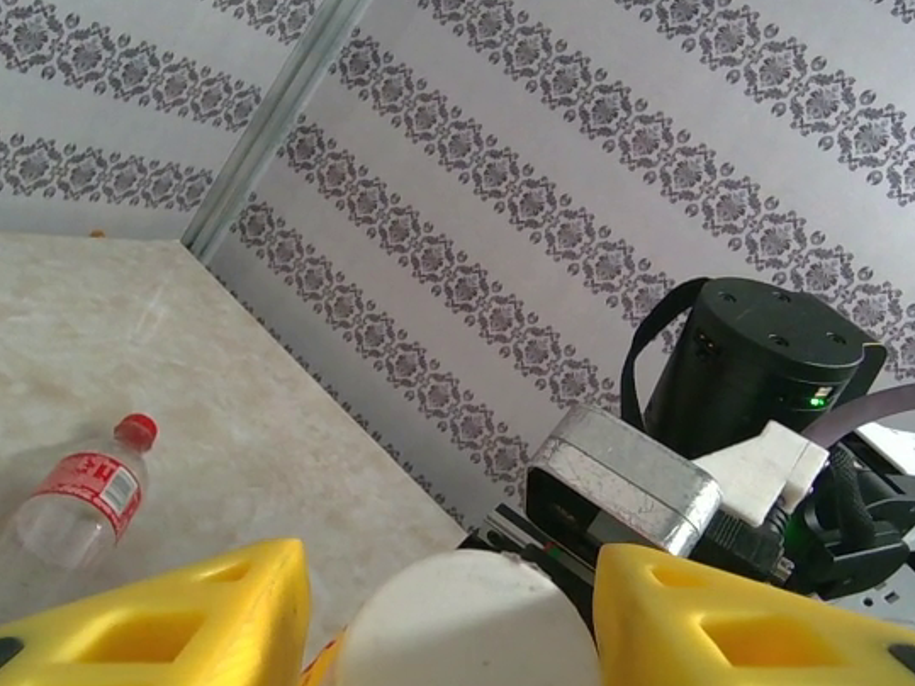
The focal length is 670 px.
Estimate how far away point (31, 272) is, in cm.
67.0
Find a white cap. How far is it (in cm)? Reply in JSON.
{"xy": [467, 642], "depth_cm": 7.3}
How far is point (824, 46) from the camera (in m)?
0.678
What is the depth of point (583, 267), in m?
0.793
